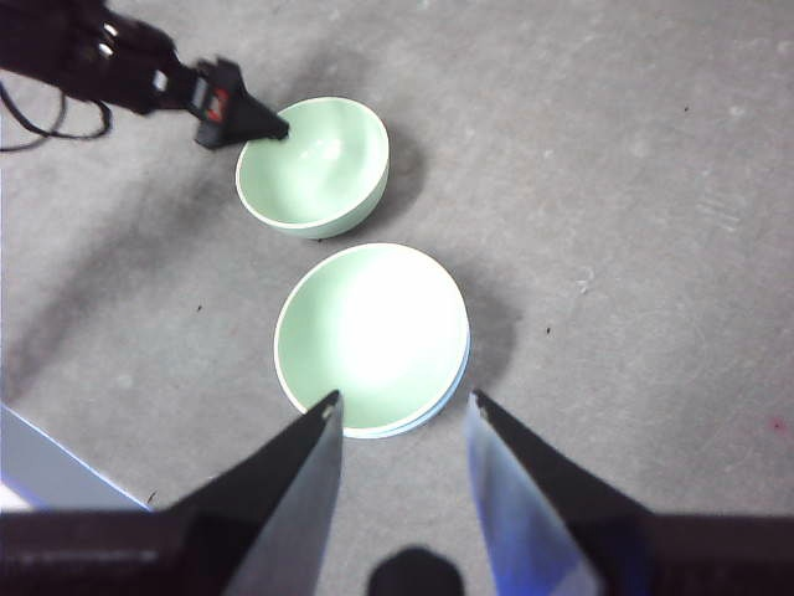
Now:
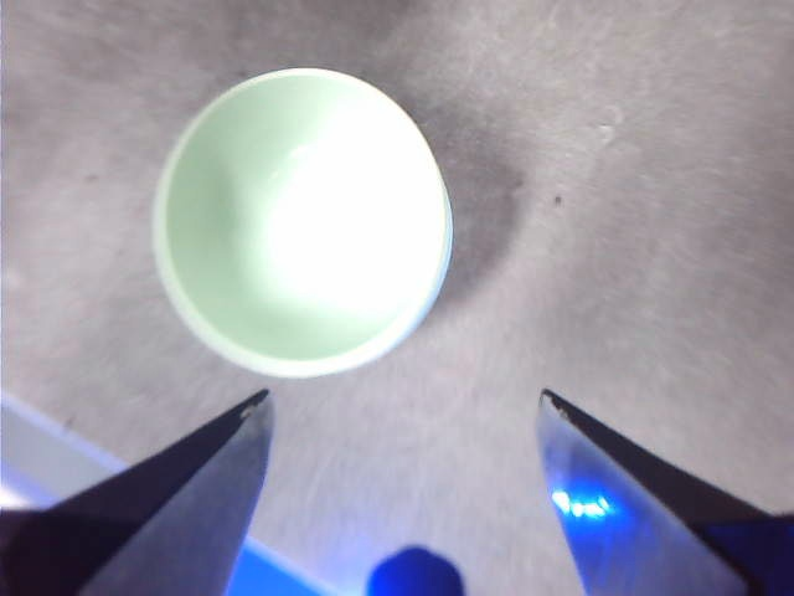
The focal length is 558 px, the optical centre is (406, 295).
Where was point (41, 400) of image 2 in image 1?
[132, 476]
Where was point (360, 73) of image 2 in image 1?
[405, 242]
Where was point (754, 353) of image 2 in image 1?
[707, 449]
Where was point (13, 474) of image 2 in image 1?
hidden
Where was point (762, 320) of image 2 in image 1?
[710, 424]
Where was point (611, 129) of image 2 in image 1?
[586, 283]
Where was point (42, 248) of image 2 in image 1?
[155, 357]
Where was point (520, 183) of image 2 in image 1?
[520, 317]
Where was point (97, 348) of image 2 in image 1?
[185, 434]
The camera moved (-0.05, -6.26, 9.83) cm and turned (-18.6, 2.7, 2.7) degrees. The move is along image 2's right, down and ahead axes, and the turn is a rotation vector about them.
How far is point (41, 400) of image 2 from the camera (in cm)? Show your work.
Same point in image 1: (132, 476)
Lens distortion: small
With the camera's turn undone = (132, 476) rotated by (18.6, -2.7, -2.7) degrees = (119, 304)
Disparity in y = 304 - 400 = -96 px
Pixels from centre = 304 - 295 = 9 px
Depth = (focal length × move down - pixels from centre × move ahead) / disparity = (558 × (-6.26) - 9 × 9.83) / (-96) = (-3493.08 - 88.47) / (-96) = -3581.55 / (-96) = 37.3 cm
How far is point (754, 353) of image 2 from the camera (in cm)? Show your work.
Same point in image 1: (707, 449)
Lens distortion: small
With the camera's turn undone = (707, 449) rotated by (18.6, -2.7, -2.7) degrees = (668, 250)
Disparity in y = 250 - 353 = -103 px
Pixels from centre = 250 - 295 = -45 px
Depth = (focal length × move down - pixels from centre × move ahead) / disparity = (558 × (-6.26) - (-45) × 9.83) / (-103) = (-3493.08 - (-442.35)) / (-103) = -3050.73 / (-103) = 29.6 cm
